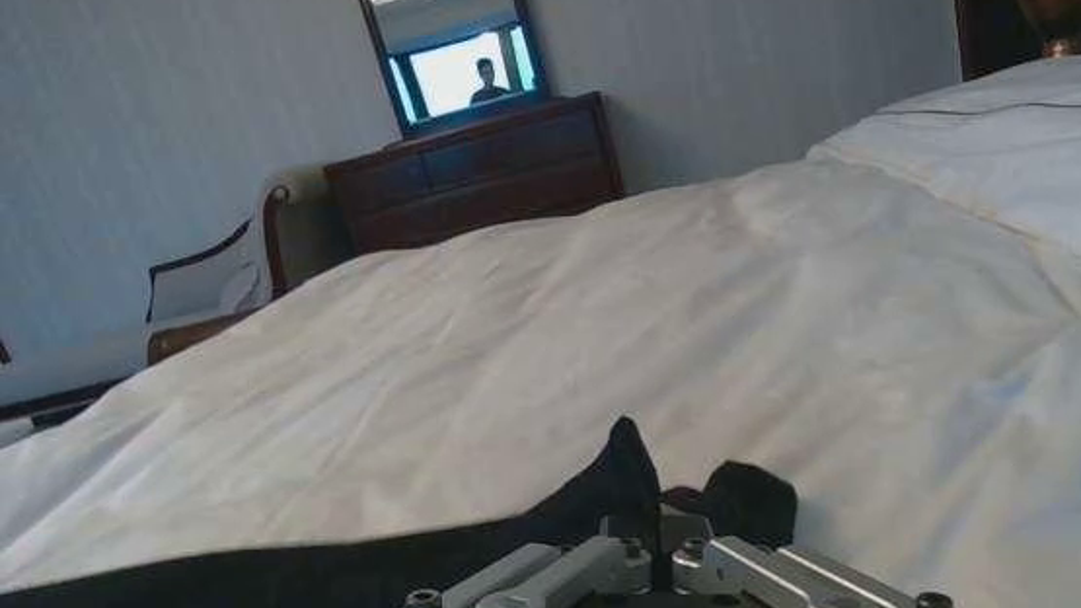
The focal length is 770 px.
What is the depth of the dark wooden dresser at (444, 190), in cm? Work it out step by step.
Actual size ≈ 113.4 cm
Edges: (345, 219), (612, 142)
Apparent size = √((612 − 345)² + (219 − 142)²) = 278 px
Distance from the camera = focal length × actual size / apparent size = 770 × 113.4 / 278 = 314.1 cm
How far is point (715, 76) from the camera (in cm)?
338.8
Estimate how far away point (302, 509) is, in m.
0.47
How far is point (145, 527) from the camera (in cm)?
52.5
